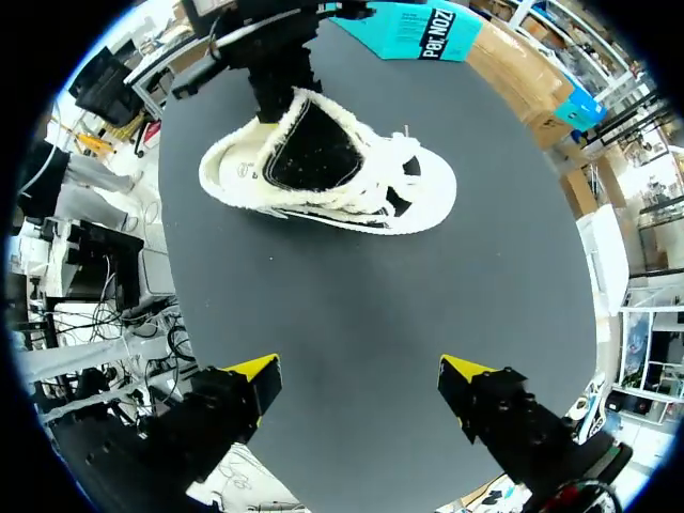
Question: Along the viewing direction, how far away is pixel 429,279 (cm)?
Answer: ~25.2 cm

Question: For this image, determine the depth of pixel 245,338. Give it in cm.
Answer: ~23.2 cm

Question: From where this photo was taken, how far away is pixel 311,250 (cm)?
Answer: ~24.7 cm

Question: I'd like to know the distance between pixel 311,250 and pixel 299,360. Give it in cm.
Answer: ~12.5 cm

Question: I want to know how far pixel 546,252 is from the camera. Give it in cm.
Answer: ~27.1 cm

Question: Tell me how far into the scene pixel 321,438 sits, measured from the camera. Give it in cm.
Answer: ~22.5 cm

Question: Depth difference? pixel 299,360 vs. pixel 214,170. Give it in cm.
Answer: ~7.8 cm

